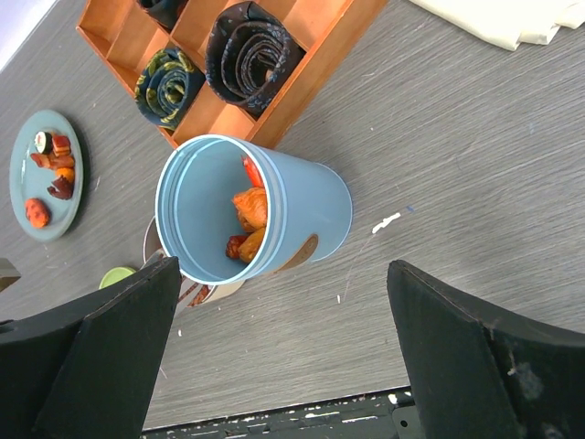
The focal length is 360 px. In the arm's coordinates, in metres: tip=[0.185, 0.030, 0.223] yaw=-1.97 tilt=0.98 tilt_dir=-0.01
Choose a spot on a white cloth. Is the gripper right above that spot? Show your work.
White cloth: pixel (506, 23)
Where the gripper would land: (397, 243)
Gap right in the image: about 0.089 m
Gap up in the image: about 0.174 m
Image right, in the arm's axes = (cos(yaw), sin(yaw)) = (cos(-1.97), sin(-1.97)) = (-0.389, -0.921)
Image up, in the arm's axes = (-sin(yaw), cos(yaw)) = (0.921, -0.389)
Move = gap right * image right + gap up * image up = 0.089 * (-0.389, -0.921) + 0.174 * (0.921, -0.389) = (0.126, -0.150) m
Target = tip + move = (0.185, 0.030) + (0.126, -0.150) = (0.311, -0.120) m
Length of the move = sqrt(0.126^2 + (-0.150)^2) = 0.196 m
Lined up (within 0.02 m)? 0.196 >= 0.02, so no
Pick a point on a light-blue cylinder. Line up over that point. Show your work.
Light-blue cylinder: pixel (204, 174)
Where the gripper would land: (397, 243)
Gap right in the image: about -0.129 m
Gap up in the image: about 0.059 m
Image right, in the arm's axes = (cos(yaw), sin(yaw)) = (cos(-1.97), sin(-1.97)) = (-0.389, -0.921)
Image up, in the arm's axes = (-sin(yaw), cos(yaw)) = (0.921, -0.389)
Move = gap right * image right + gap up * image up = -0.129 * (-0.389, -0.921) + 0.059 * (0.921, -0.389) = (0.105, 0.096) m
Target = tip + move = (0.185, 0.030) + (0.105, 0.096) = (0.290, 0.126) m
Length of the move = sqrt(0.105^2 + 0.096^2) = 0.142 m
Lined up to begin with (within 0.02 m)? 0.142 >= 0.02, so no
